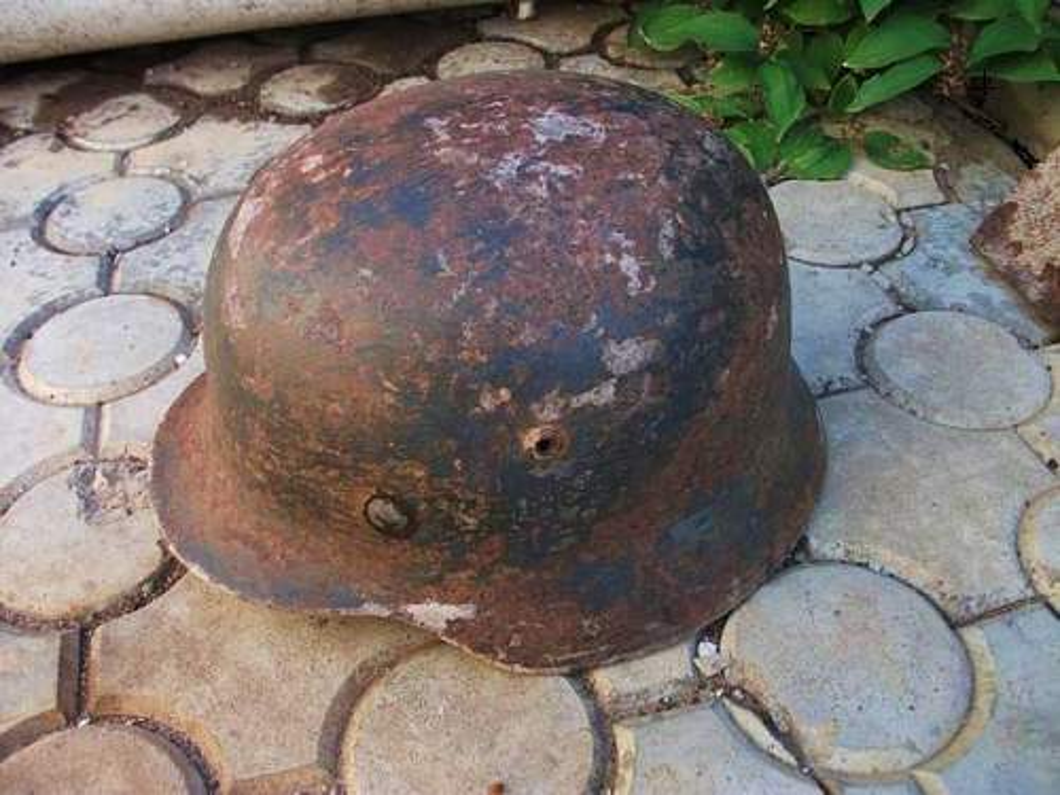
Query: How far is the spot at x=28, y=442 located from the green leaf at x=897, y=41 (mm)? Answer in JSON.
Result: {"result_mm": 532}
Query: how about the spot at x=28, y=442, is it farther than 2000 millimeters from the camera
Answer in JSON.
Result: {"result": false}
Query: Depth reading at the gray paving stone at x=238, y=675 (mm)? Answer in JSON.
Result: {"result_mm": 701}
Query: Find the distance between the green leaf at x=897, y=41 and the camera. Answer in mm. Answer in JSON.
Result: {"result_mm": 957}
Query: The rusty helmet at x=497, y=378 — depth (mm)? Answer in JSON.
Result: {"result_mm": 614}
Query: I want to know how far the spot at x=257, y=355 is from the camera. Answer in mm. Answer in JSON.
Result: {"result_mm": 640}
